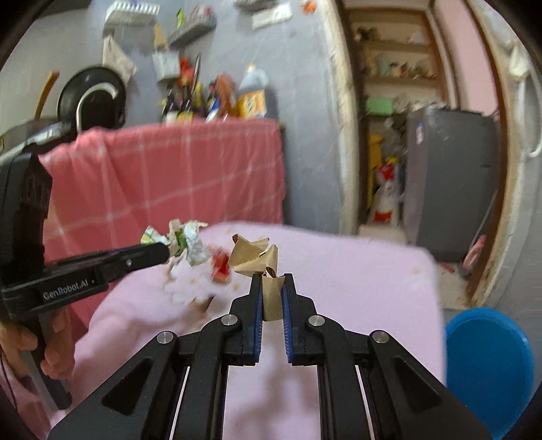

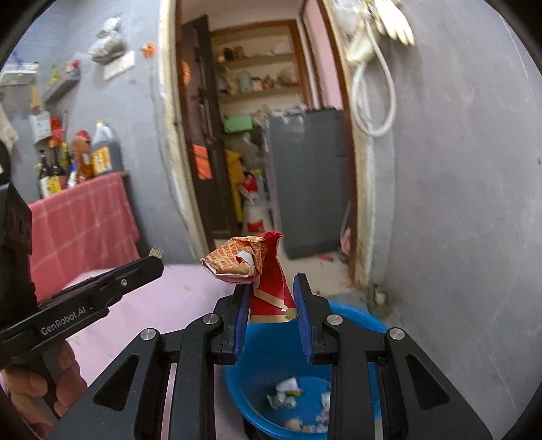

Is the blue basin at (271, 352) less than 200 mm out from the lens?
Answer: no
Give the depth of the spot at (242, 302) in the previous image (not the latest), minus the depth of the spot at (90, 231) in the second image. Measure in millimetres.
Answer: -380 mm
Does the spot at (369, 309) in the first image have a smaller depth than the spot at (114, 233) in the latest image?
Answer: yes
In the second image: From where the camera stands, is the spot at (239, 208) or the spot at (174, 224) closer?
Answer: the spot at (174, 224)
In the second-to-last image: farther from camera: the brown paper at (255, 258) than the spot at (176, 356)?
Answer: yes
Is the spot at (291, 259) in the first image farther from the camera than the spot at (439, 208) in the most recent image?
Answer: no
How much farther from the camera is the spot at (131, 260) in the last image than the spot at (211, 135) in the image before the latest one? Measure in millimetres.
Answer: 252 mm
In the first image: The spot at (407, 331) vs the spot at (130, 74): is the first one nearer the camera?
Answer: yes
